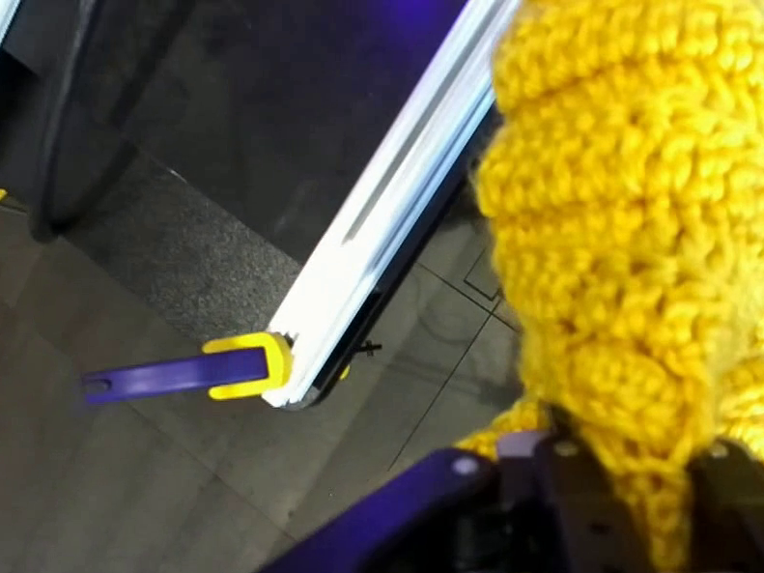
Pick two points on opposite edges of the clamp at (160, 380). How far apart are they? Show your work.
Physical size ≈ 9.3 cm
Edge pixels: (87, 394), (290, 358)
Size in the image = √((290 - 87)² + (394 - 358)²) = 206 px
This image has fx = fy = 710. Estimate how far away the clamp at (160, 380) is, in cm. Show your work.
Distance from the camera = focal length · physical size / size in the image = 710 · 9.3 / 206 = 32.1 cm
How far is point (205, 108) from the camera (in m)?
0.361
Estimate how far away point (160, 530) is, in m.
1.524
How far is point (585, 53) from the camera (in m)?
0.132
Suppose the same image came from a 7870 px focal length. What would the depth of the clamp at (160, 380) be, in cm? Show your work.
Distance from the camera = focal length · physical size / size in the image = 7870 · 9.3 / 206 = 355.3 cm
